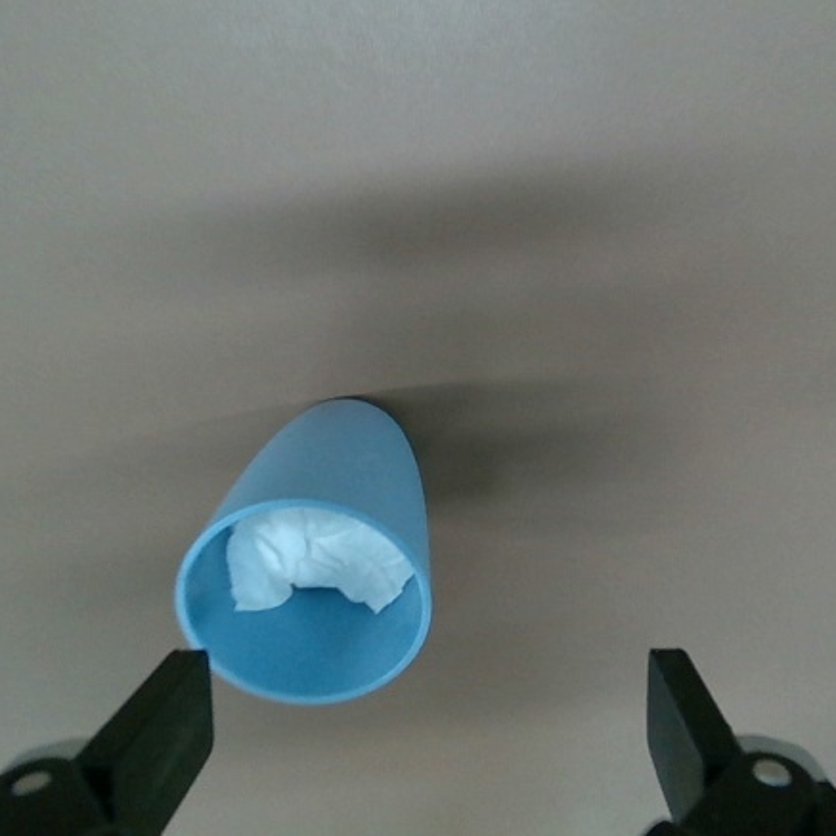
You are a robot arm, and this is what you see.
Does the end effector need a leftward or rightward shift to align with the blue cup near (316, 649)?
left
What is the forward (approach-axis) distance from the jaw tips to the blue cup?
approx. 3.7 inches
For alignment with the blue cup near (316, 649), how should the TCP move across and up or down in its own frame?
left 1.9 inches; down 1.6 inches
